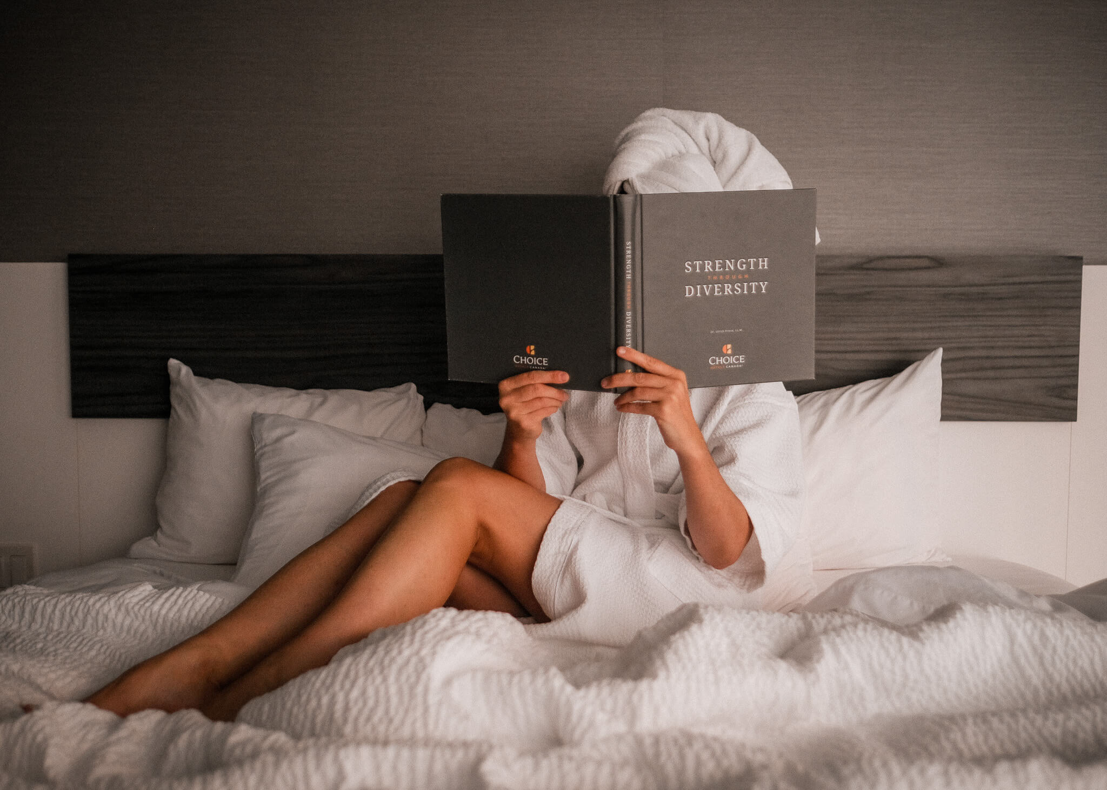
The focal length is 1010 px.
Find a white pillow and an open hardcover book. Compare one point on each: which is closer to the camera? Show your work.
White pillow: pixel (228, 455), depth ≈ 167.3 cm
Open hardcover book: pixel (631, 285), depth ≈ 121.1 cm
Comparison: 121.1 < 167.3
Answer: open hardcover book
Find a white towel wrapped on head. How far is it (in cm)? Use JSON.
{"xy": [689, 156], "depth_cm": 154.8}
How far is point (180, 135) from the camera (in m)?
1.864
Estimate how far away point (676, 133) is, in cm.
159.9
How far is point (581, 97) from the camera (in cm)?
181.6
